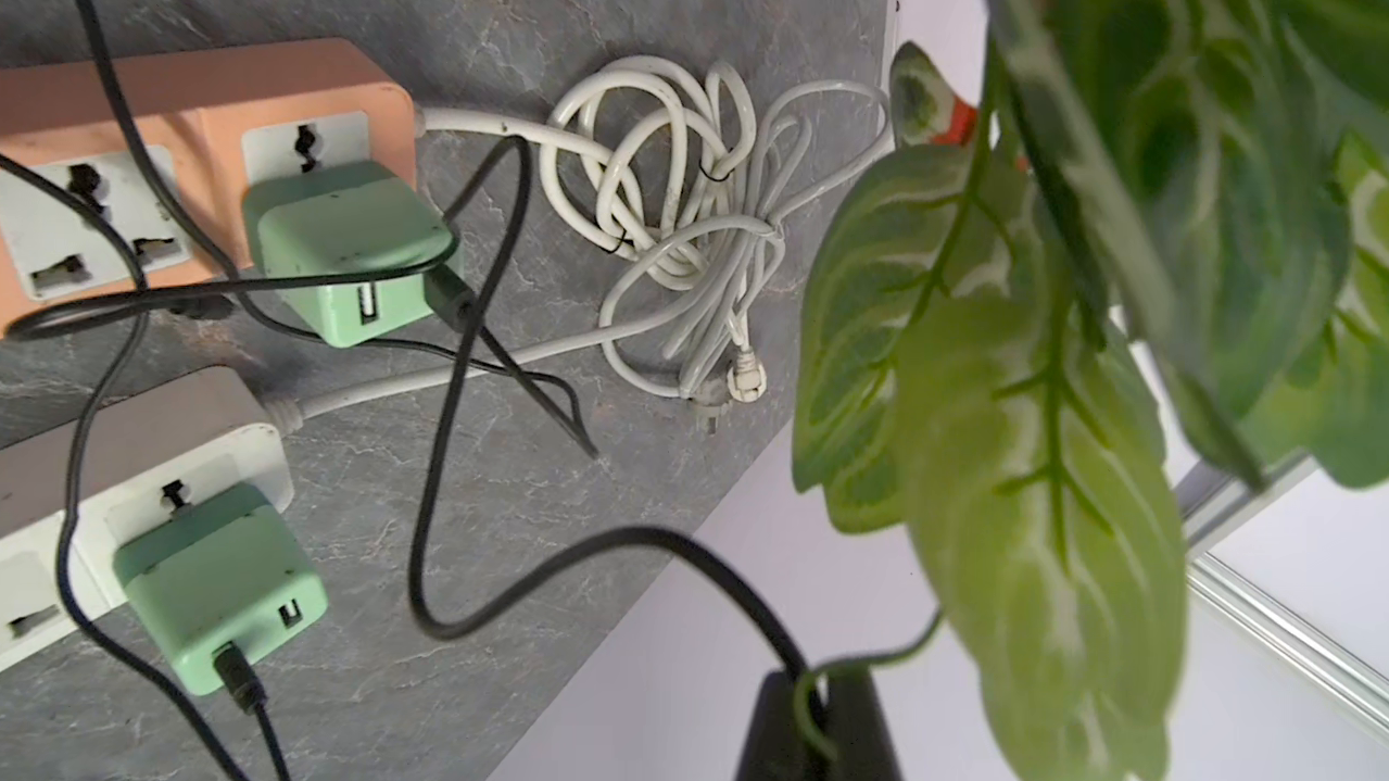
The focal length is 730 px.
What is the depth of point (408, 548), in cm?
38.8
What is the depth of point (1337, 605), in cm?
67.0
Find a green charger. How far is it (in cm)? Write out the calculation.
Position in the image: (216, 578)
Opposite edges: (175, 515), (267, 654)
Span in pixels = √((267 − 175)² + (654 − 515)²) = 167 px
Physical span ≈ 5.1 cm
Depth = focal length × physical span ÷ span in pixels = 730 × 5.1 ÷ 167 = 22.3 cm
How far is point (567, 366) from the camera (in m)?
0.418
